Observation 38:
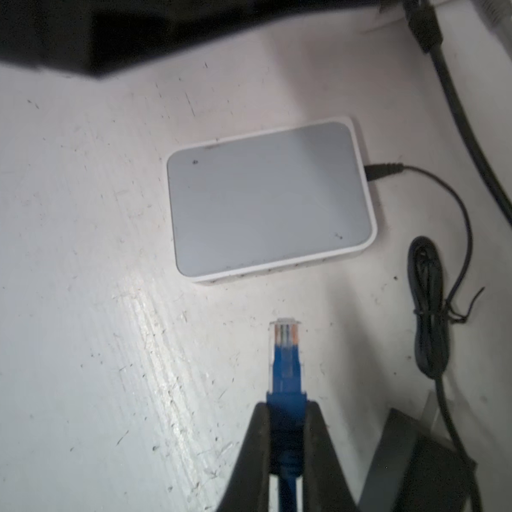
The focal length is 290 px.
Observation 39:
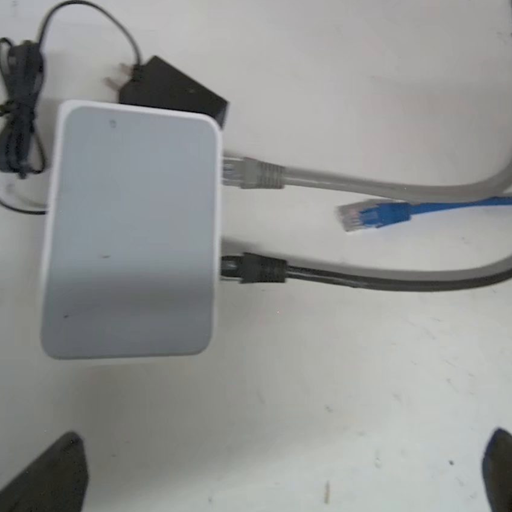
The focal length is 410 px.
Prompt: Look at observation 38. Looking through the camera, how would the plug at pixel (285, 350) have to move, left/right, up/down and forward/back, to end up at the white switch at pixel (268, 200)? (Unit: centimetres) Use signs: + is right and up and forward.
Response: -1, +6, +5

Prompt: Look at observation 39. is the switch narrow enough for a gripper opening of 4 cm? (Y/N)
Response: N

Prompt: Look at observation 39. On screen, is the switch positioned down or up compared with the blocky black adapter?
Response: down

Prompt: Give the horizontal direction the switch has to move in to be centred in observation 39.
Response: right

